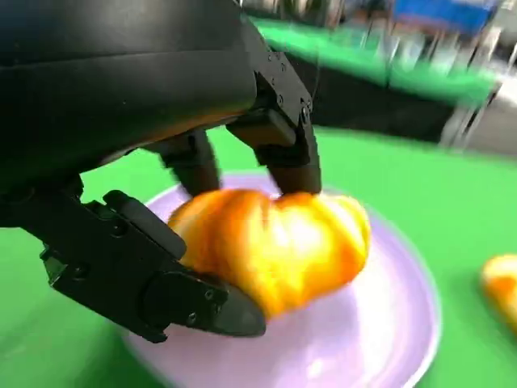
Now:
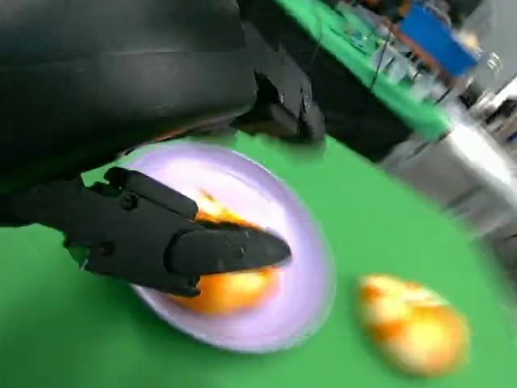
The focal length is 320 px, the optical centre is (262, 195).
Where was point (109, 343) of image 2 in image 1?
out of view
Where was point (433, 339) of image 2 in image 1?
out of view
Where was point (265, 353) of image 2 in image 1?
out of view
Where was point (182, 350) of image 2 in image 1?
out of view
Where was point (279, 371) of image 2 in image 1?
out of view
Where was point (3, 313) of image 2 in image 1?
out of view
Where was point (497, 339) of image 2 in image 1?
out of view
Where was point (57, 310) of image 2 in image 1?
out of view
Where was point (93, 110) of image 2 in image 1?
on the gripper
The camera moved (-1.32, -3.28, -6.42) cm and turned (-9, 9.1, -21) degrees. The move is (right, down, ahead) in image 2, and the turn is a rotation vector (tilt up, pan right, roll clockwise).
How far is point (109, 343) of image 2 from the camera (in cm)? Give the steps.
In image 1: out of view, so can't triangulate
Depth ≈ 18.1 cm
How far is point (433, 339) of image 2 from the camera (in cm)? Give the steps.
In image 1: out of view, so can't triangulate
Depth ≈ 28.9 cm
